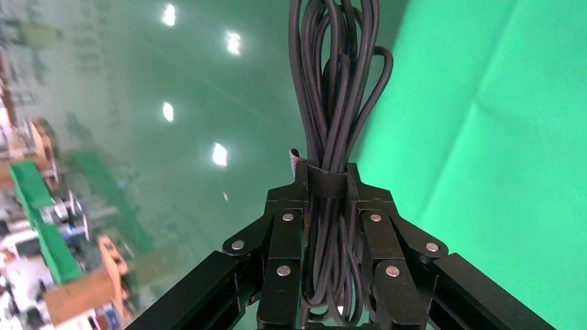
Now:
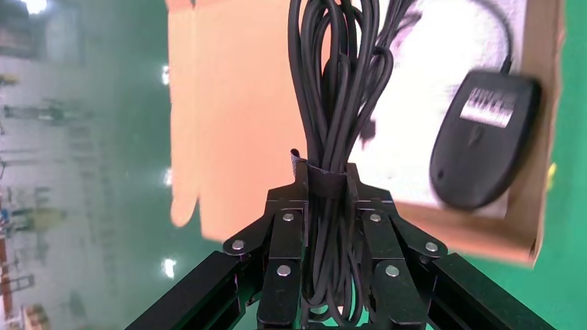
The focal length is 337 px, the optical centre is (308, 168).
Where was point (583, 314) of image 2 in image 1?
out of view
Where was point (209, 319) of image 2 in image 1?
on the gripper
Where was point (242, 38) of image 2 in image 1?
out of view
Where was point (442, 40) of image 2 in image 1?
out of view
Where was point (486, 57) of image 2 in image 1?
out of view
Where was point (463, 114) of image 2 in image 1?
out of view
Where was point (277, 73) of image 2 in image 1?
out of view
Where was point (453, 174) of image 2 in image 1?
out of view
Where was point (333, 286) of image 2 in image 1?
moved
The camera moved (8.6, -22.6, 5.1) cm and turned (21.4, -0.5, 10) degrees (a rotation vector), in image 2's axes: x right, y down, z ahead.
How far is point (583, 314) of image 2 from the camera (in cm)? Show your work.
Same point in image 1: out of view, so can't triangulate
Estimated depth ~ 22.5 cm
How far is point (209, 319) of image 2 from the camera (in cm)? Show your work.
Same point in image 1: it moves with the camera, so can't triangulate
Estimated depth ~ 9.0 cm
